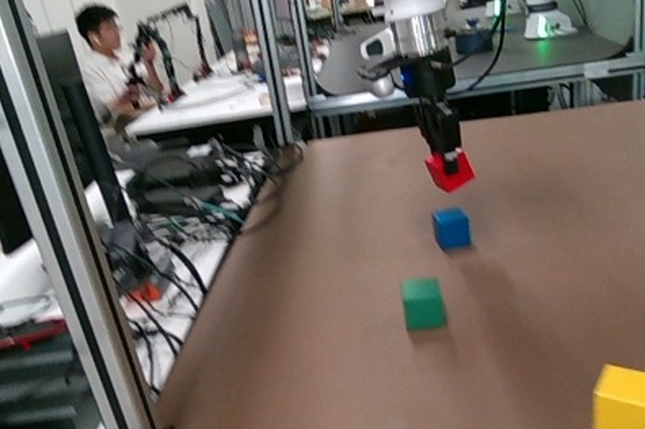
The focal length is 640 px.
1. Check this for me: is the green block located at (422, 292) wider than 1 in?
yes
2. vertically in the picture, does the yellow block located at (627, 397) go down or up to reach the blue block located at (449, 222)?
up
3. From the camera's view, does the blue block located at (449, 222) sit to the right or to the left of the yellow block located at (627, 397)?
left
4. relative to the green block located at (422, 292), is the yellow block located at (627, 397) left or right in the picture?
right
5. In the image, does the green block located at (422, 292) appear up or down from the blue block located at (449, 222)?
down
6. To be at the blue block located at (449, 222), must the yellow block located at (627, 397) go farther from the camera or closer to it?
farther
